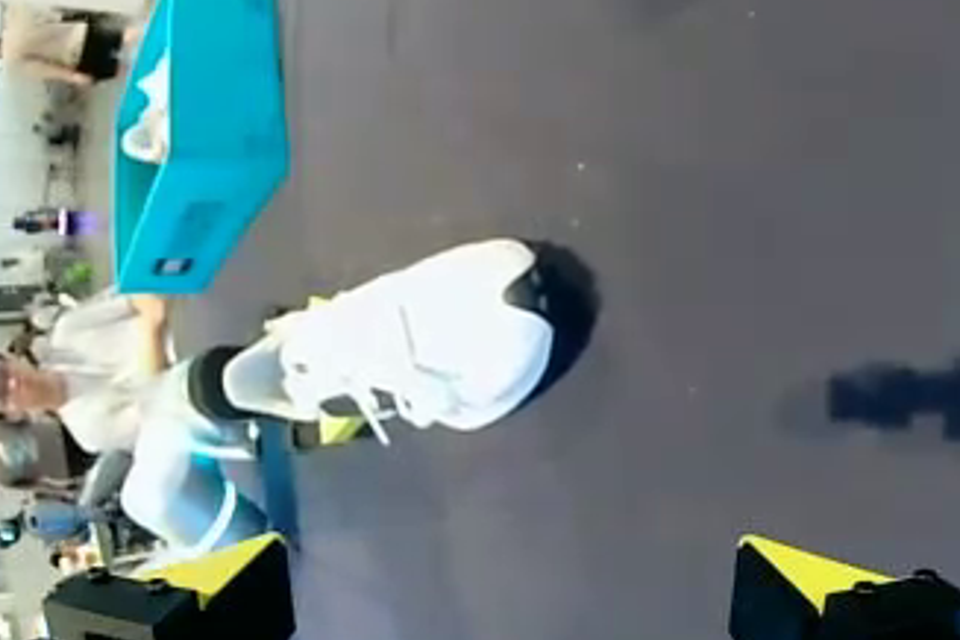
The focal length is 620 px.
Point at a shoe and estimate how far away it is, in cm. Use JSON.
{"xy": [444, 342], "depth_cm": 34.0}
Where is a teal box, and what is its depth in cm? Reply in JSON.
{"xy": [183, 215], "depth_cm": 63.0}
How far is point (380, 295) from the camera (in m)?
0.370
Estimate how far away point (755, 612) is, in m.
0.101
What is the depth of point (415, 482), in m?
0.479
